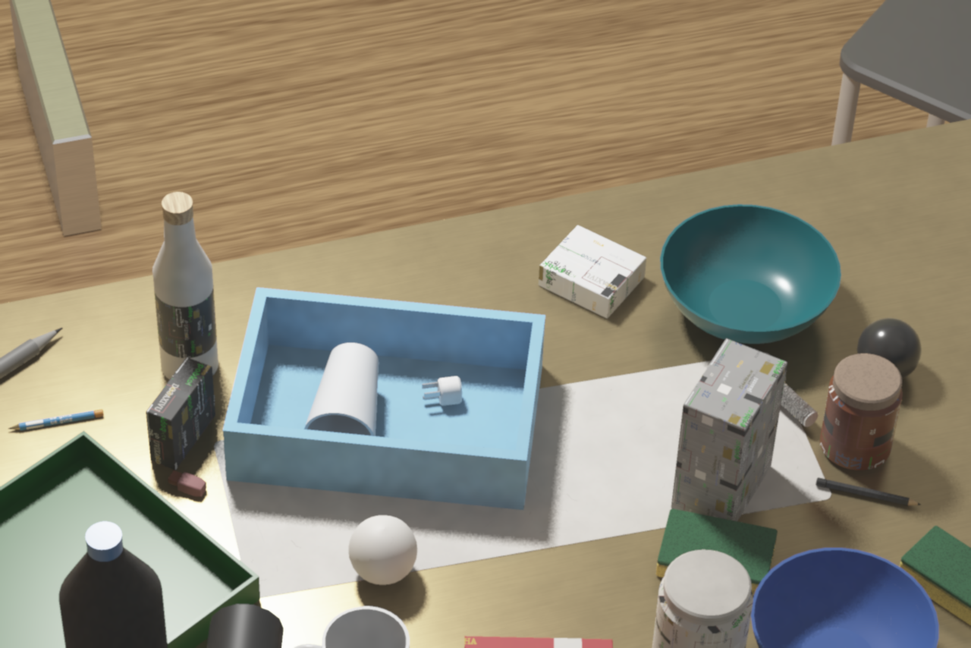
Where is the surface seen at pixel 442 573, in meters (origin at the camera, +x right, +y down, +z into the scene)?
(-0.042, 0.243, 2.596)

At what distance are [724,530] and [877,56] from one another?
1.445 meters

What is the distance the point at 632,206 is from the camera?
2.966 m

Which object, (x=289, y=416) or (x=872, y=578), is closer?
(x=872, y=578)

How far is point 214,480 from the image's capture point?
105.16 inches

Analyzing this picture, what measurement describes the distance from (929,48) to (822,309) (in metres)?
1.228

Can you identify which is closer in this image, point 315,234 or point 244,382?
point 244,382

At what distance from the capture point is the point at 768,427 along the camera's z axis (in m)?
2.624

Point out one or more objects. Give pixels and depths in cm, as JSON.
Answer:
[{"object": "jar", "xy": [703, 602], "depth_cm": 240.3}, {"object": "pen", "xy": [58, 419], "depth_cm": 271.3}]

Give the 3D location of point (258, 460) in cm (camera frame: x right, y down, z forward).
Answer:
(-22.6, 13.6, 264.4)

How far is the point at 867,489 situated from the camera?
2674mm

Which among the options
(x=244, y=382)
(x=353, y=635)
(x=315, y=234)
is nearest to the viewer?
(x=353, y=635)

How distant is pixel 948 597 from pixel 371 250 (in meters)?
0.748

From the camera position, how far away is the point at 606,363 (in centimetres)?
279.8

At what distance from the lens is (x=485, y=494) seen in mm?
2643

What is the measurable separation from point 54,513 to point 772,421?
715 millimetres

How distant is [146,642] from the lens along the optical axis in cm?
227.1

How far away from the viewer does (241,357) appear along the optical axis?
2687mm
